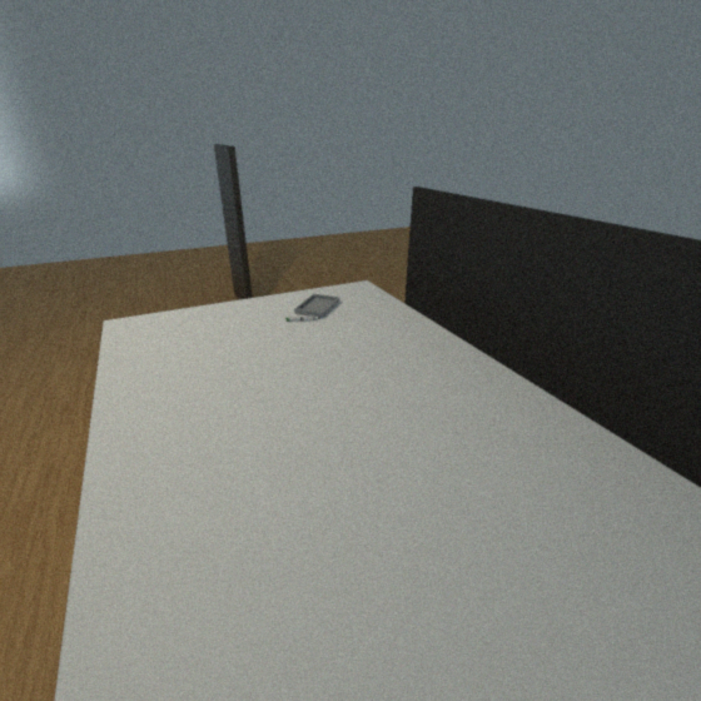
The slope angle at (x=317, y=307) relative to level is 3 deg.
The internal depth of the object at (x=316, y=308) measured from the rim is 0.4 in.
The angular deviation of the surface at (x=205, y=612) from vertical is 90 deg.
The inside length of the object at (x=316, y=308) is 4.9 in.
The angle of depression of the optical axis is 28 deg.
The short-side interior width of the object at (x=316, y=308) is 3.1 in.
